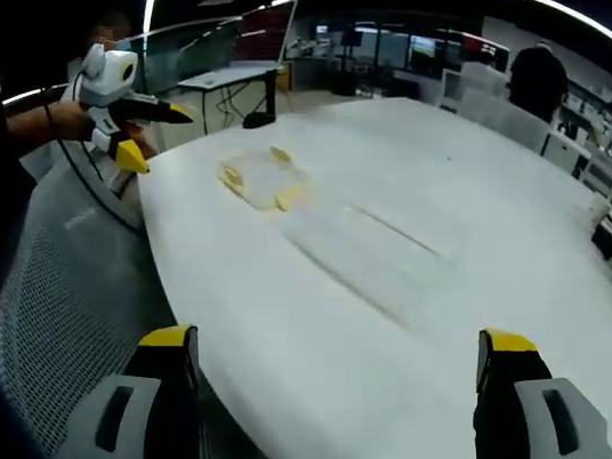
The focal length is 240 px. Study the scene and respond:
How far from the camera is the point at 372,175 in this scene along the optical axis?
1.323 ft

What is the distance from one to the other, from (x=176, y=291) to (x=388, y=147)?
49.3cm

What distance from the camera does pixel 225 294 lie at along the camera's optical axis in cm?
23.6

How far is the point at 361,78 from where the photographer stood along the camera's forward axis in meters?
3.99

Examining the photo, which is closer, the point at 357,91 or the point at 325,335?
the point at 325,335

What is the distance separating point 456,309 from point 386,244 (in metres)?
0.11

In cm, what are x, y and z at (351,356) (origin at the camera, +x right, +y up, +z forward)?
(3.6, -10.9, 18.4)

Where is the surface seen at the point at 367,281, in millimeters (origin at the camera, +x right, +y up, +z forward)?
(63, -55, 243)

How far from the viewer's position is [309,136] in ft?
1.79

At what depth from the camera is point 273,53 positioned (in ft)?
2.02

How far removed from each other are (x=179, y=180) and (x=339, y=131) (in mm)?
394

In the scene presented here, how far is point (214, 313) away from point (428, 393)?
211 millimetres

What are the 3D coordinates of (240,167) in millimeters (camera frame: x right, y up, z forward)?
(-124, 115, 431)

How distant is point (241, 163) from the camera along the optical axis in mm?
444

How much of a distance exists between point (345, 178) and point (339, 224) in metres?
0.12

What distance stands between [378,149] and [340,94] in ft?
15.52

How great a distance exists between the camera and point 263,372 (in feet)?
0.58

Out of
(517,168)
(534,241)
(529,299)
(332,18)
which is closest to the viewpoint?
(529,299)

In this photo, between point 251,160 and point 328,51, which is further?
point 328,51

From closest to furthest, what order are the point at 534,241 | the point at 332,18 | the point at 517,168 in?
the point at 534,241
the point at 517,168
the point at 332,18

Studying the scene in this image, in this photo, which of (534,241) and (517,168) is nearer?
(534,241)

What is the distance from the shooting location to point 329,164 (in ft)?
1.42

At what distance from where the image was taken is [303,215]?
325 millimetres
